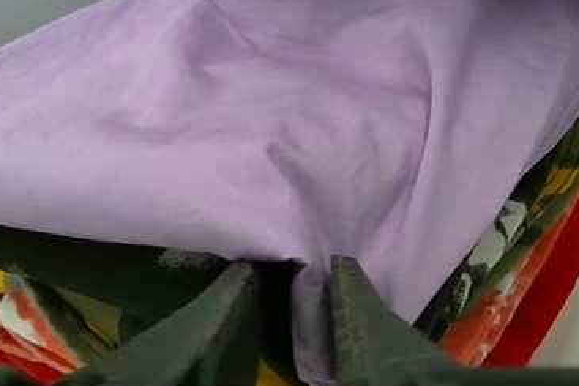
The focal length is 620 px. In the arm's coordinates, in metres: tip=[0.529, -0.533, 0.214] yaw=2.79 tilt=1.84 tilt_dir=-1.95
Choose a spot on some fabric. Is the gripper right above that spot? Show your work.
Fabric: pixel (538, 312)
Spot straight below the gripper: (295, 270)
Error right in the picture ~ 0.096 m
Error up in the picture ~ 0.095 m (as if seen from straight overhead; perspective puts the point's pixel below the landing spot)
Picture right, in the arm's axes = (cos(yaw), sin(yaw)) = (cos(2.79), sin(2.79)) = (-0.939, 0.344)
Picture up, in the arm's axes = (-sin(yaw), cos(yaw)) = (-0.344, -0.939)
Move = error right * picture right + error up * picture up = 0.096 * (-0.939, 0.344) + 0.095 * (-0.344, -0.939) = (-0.123, -0.056) m
New position = tip + move = (0.529, -0.533) + (-0.123, -0.056) = (0.406, -0.589) m
Length of the move = sqrt((-0.123)**2 + (-0.056)**2) = 0.135 m
Lined up (within 0.02 m)? 0.135 >= 0.02, so no
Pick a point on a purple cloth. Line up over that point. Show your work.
Purple cloth: pixel (387, 7)
Spot straight below the gripper: (295, 270)
Error right in the picture ~ 0.032 m
Error up in the picture ~ 0.112 m
Picture right, in the arm's axes = (cos(yaw), sin(yaw)) = (cos(2.79), sin(2.79)) = (-0.939, 0.344)
Picture up, in the arm's axes = (-sin(yaw), cos(yaw)) = (-0.344, -0.939)
Move = error right * picture right + error up * picture up = 0.032 * (-0.939, 0.344) + 0.112 * (-0.344, -0.939) = (-0.069, -0.094) m
New position = tip + move = (0.529, -0.533) + (-0.069, -0.094) = (0.460, -0.627) m
Length of the move = sqrt((-0.069)**2 + (-0.094)**2) = 0.117 m
Lined up to begin with (within 0.02 m)? 0.117 >= 0.02, so no
